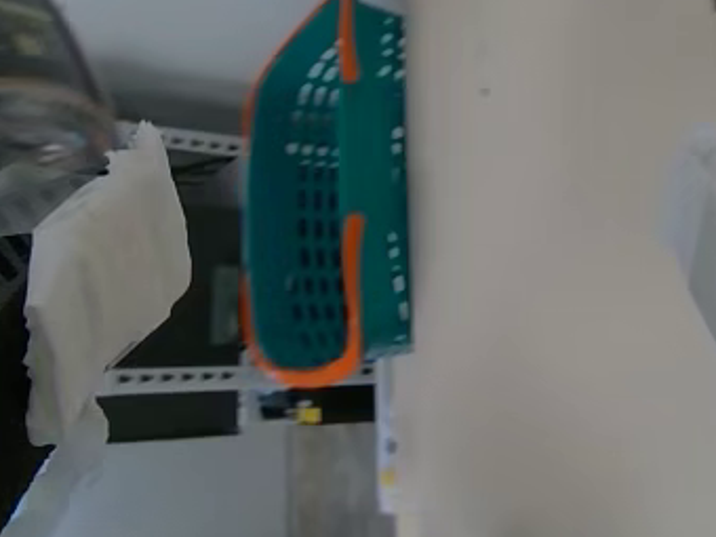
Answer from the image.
### Let me know the depth of the teal basket located at (373,180). No need to be exact. Write numbers in words.
Seventy-four centimetres.

### Let me know the depth of the spot at pixel (565,32). No need to be exact. Write numbers in words.
Fifty-six centimetres.

### Let me know the depth of the spot at pixel (411,479). No need to be exact. Write numbers in words.
Seventy-four centimetres.

### Let me know the depth of the spot at pixel (308,441). No need to be exact. Write numbers in words.
Two hundred eighty-six centimetres.

### Let me know the depth of the spot at pixel (411,133). No need to be exact. Write numbers in words.
Seventy-five centimetres.

### Let me know the depth of the spot at pixel (533,535). No need to be exact. Write numbers in words.
Fifty-eight centimetres.

